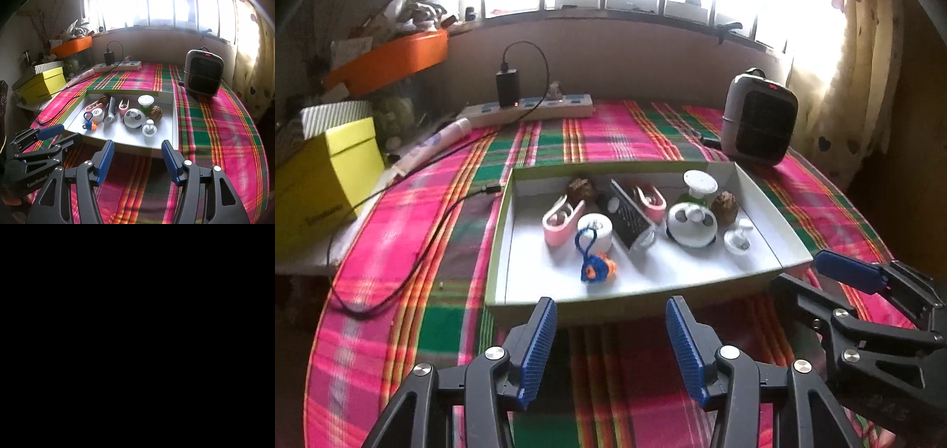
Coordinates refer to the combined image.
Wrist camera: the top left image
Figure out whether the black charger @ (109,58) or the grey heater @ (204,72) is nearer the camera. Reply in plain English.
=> The grey heater, I think.
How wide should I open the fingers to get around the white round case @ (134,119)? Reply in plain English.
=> Looks like 43 mm.
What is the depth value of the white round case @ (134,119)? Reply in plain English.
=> I'd say 205 mm.
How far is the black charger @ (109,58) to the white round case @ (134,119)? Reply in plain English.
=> Best guess: 403 mm.
